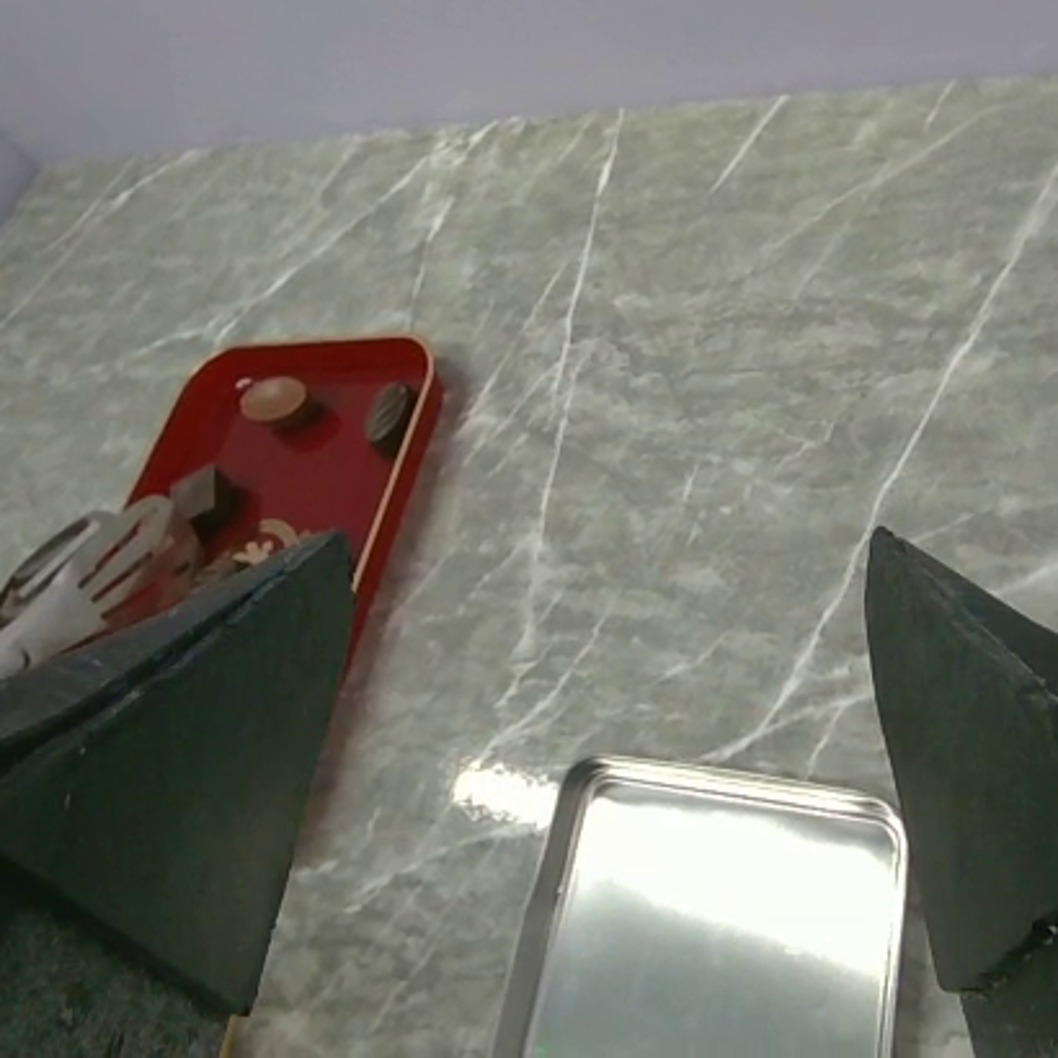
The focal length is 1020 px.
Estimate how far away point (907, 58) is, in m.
0.462
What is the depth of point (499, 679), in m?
0.392
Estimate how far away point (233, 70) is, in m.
0.635
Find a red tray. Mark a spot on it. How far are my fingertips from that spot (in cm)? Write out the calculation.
Where the fingertips would meet: pixel (602, 559), depth: about 14.9 cm
Red tray: pixel (313, 478), depth: about 49.1 cm
Forward = object depth - fingertip depth = 49.1 - 14.9 = 34.2 cm
Right of the fingertips: about -15.2 cm
Down from the fingertips: about 0.4 cm
Total distance = sqrt(forward^2 + right^2 + down^2) = sqrt(34.2^2 + (-15.2)^2 + 0.4^2) = 37.4 cm
